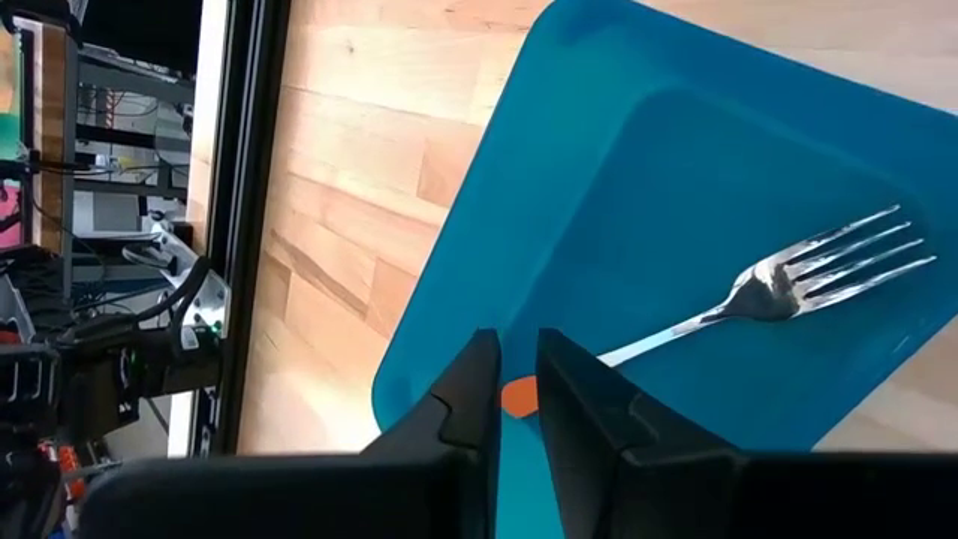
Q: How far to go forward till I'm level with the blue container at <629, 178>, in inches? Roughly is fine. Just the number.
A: 4
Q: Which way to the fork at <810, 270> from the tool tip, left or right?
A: right
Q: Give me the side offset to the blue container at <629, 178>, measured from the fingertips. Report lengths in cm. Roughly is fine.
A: right by 5
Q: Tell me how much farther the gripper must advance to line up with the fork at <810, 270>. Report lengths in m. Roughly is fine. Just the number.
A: 0.06
